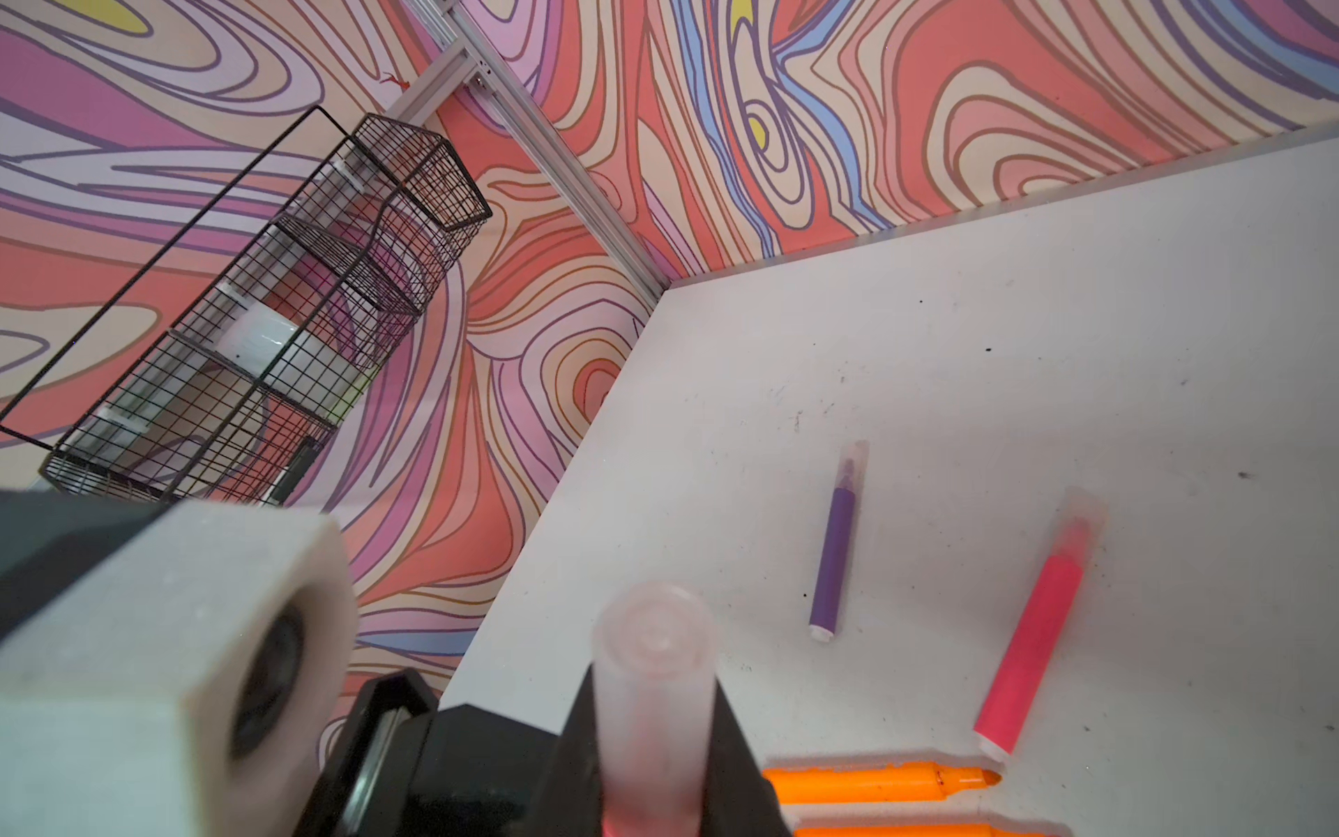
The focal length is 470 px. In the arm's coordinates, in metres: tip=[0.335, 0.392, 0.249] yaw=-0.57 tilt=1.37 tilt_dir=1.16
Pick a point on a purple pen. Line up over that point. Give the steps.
Purple pen: at (834, 552)
Where the gripper would land: below the picture
Offset right in the picture ≈ -0.001 m
Offset up in the picture ≈ 0.143 m
Picture right, in the arm's axes = (cos(yaw), sin(yaw)) = (cos(-0.57), sin(-0.57)) = (0.842, -0.540)
Picture up, in the arm's axes = (-sin(yaw), cos(yaw)) = (0.540, 0.842)
Move = offset right × picture right + offset up × picture up = -0.001 × (0.842, -0.540) + 0.143 × (0.540, 0.842) = (0.076, 0.121) m
Goal = tip + move = (0.335, 0.392) + (0.076, 0.121) = (0.411, 0.513) m
Length of the move = √(0.076² + 0.121²) = 0.143 m
Already lined up (within 0.02 m)? 0.143 ≥ 0.02, so no
